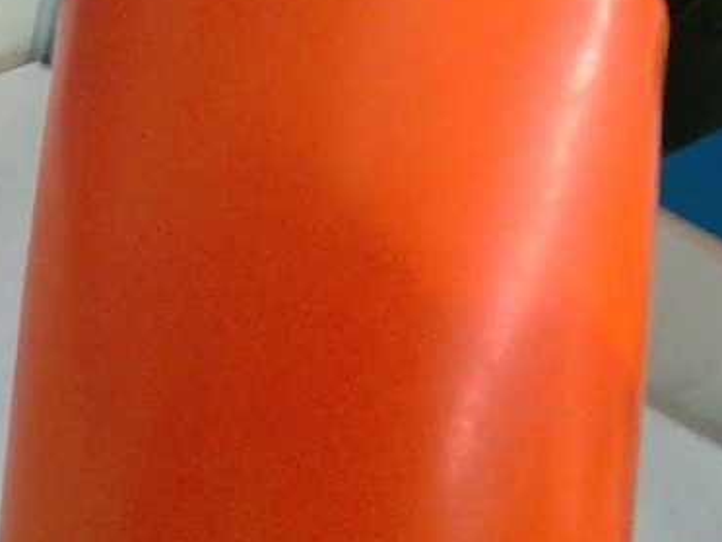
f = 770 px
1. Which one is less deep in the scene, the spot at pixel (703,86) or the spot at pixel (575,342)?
The spot at pixel (575,342)
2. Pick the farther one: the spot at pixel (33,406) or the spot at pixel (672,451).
The spot at pixel (672,451)
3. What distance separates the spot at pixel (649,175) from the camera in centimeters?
~6.7 centimetres
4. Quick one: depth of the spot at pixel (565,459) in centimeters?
~5.6 centimetres
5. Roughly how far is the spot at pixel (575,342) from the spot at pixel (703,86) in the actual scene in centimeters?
~11.1 centimetres
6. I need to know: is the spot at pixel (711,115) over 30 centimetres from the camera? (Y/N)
N
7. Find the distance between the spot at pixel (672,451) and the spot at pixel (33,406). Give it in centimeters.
~61.2 centimetres
